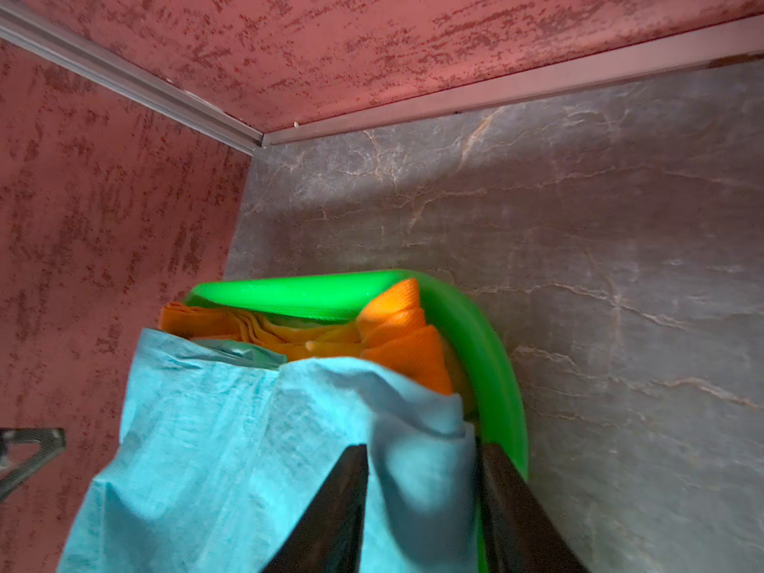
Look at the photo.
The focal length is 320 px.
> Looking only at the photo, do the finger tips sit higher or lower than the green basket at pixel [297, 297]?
Lower.
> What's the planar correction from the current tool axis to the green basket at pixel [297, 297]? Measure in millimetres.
Left by 86 millimeters, then down by 21 millimeters.
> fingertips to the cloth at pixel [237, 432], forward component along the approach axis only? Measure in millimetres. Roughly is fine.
Around 99 millimeters.
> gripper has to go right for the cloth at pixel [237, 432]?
No.
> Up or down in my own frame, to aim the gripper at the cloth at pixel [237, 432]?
Down.
